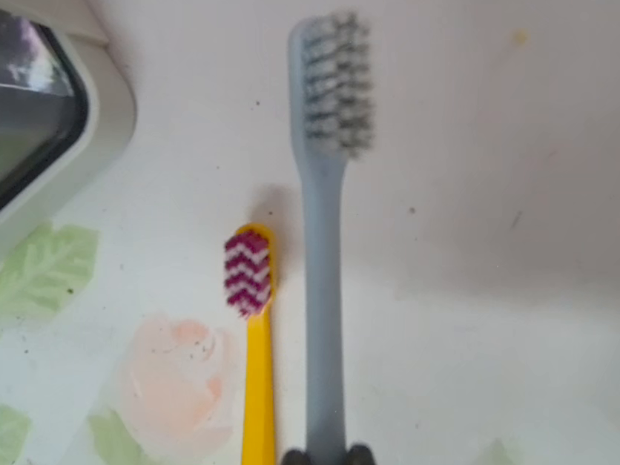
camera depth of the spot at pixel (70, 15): 157 millimetres
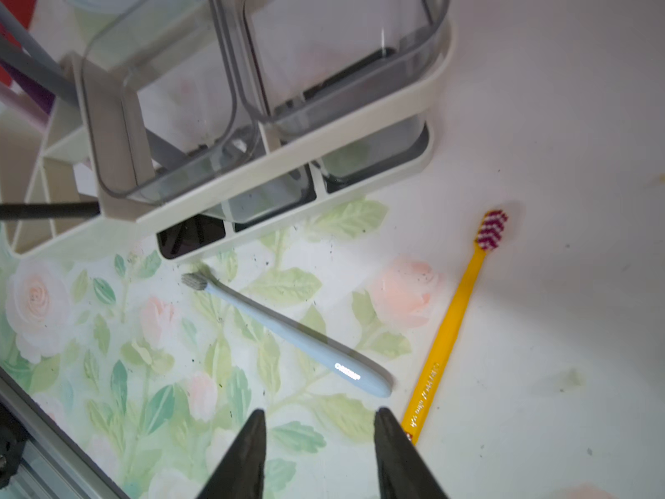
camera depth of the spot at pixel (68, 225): 133 millimetres
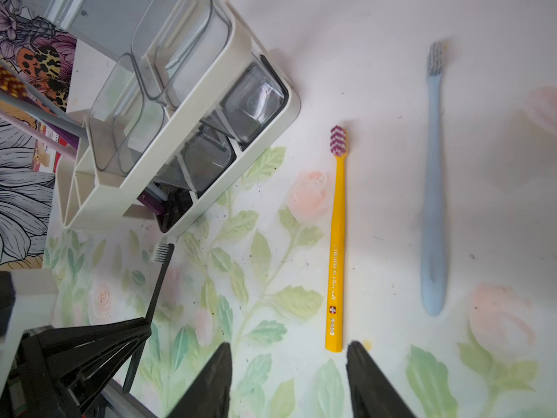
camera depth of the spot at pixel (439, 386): 155 millimetres
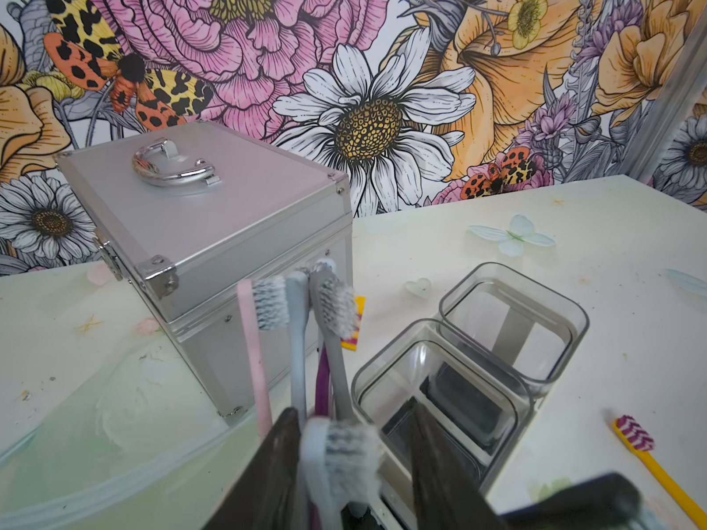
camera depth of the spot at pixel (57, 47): 304 millimetres
